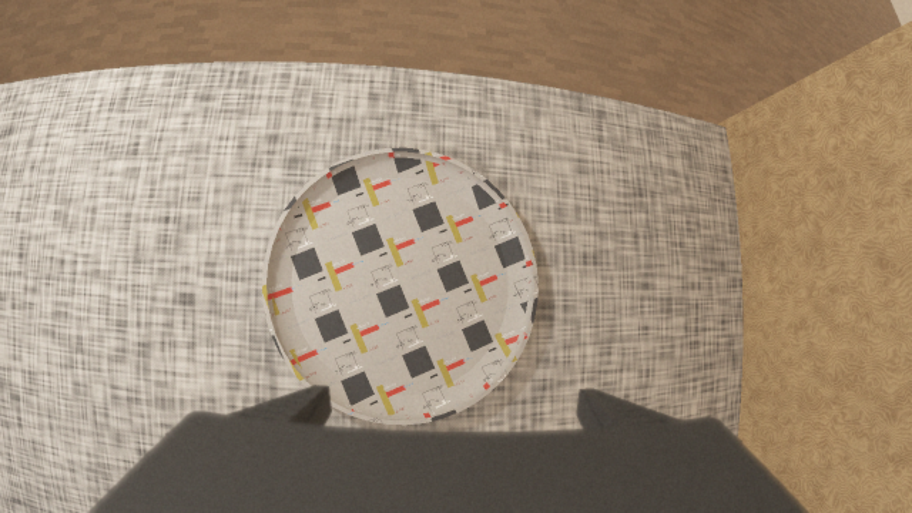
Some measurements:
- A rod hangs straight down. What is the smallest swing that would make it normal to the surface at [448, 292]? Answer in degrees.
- 0 deg
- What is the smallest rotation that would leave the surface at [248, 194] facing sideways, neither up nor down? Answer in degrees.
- 90 deg
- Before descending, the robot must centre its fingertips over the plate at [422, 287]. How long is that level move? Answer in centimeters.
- 5.7 cm
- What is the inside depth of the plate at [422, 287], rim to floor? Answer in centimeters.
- 1.9 cm
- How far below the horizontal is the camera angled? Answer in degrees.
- 76 deg
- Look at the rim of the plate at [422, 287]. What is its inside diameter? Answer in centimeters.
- 26.5 cm
